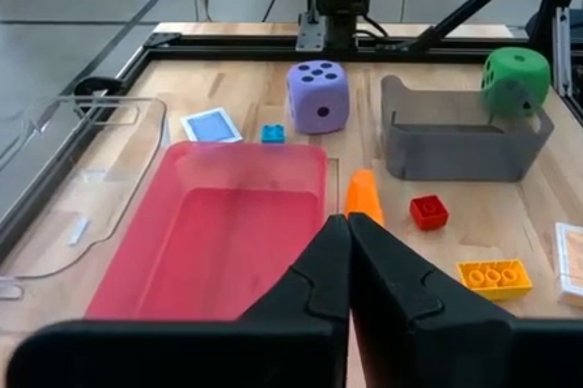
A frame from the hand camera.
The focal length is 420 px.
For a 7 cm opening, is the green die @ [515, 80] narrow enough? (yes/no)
No
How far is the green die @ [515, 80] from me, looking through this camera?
59.7 cm
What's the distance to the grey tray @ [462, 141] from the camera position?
49.5 cm
